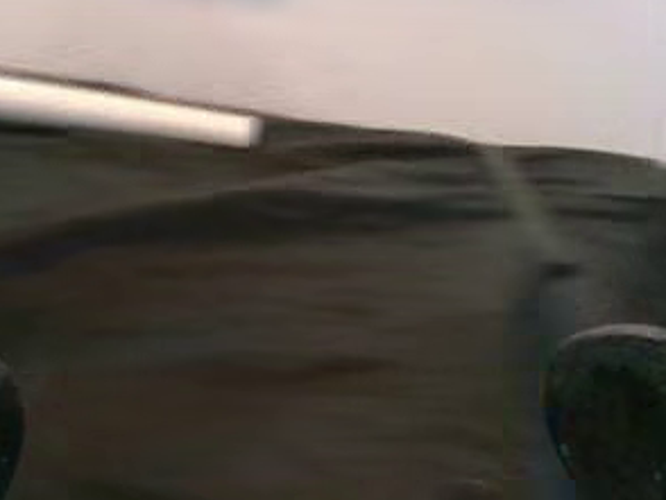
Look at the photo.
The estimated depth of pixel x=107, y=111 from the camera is 62.1 cm.
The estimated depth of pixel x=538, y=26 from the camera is 82.7 cm.
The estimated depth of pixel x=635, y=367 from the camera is 8.9 cm.
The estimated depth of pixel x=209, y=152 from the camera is 60.2 cm.
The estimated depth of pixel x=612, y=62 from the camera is 84.5 cm.
